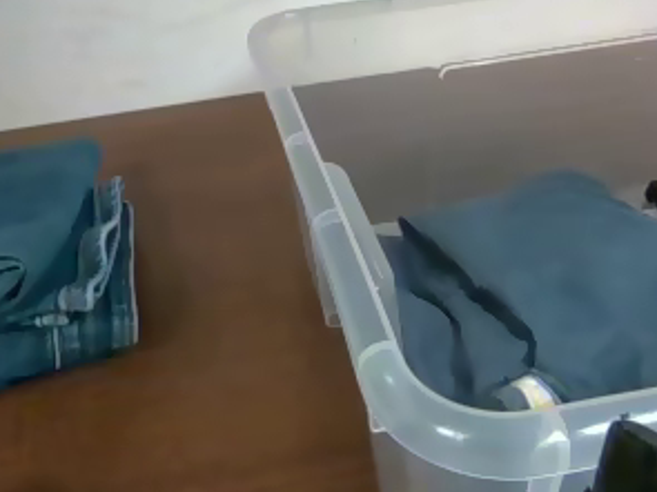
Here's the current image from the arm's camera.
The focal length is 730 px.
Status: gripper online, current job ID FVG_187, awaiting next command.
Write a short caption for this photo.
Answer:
Folded clothes beside and inside a clear bin
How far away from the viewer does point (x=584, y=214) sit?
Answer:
Relative to the camera, point (x=584, y=214) sits at a depth of 354 millimetres.
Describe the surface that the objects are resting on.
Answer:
The objects rest on a smooth brown surface next to a white wall.
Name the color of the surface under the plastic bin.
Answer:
Dark reddish brown
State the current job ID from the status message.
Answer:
The current job ID is FVG_187.
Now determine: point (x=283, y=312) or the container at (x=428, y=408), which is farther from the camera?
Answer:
Comparing point (x=283, y=312) with the container at (x=428, y=408), the object at greater depth is point (x=283, y=312).
